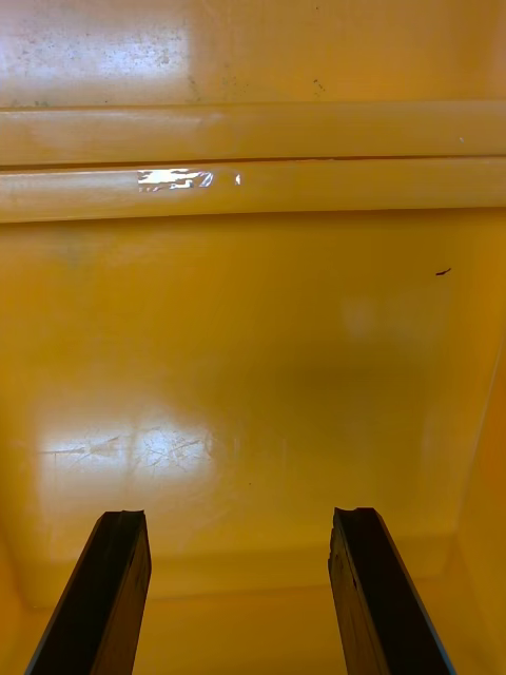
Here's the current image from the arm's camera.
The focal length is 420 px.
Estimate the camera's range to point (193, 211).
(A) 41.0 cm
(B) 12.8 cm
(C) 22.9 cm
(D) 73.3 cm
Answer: B
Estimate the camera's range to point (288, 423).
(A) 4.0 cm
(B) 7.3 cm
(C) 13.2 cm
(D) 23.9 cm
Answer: D
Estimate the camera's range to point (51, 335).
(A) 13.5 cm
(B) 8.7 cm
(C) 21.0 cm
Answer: C
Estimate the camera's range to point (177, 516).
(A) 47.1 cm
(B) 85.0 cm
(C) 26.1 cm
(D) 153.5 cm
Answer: C
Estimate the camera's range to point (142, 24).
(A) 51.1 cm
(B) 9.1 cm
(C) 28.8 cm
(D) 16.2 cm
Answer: D
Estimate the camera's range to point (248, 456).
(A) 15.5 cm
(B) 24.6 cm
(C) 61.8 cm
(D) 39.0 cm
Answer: B
